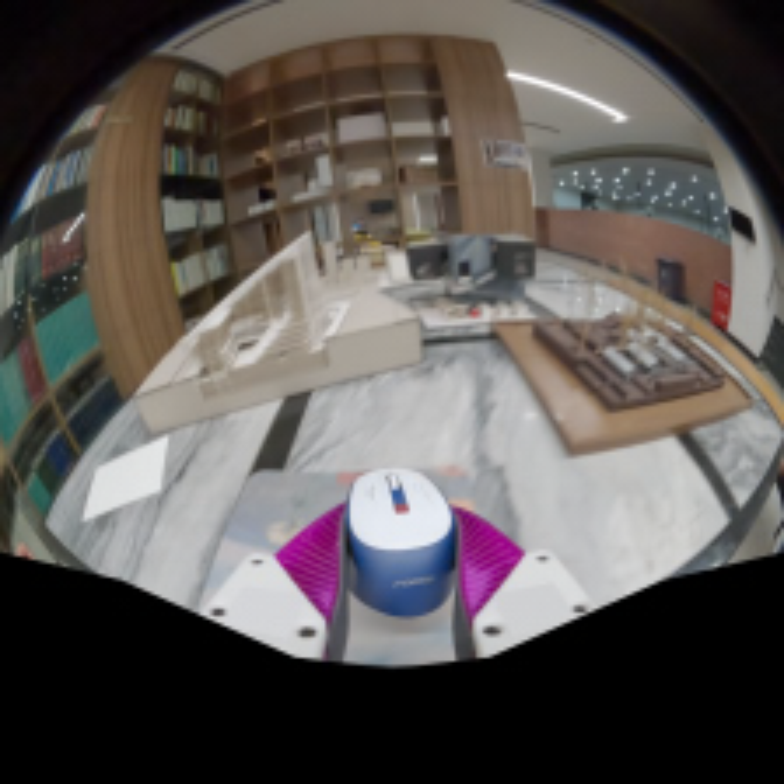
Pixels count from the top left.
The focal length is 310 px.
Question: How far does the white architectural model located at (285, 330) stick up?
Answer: 211 millimeters

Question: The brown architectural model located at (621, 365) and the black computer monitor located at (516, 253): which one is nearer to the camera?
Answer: the brown architectural model

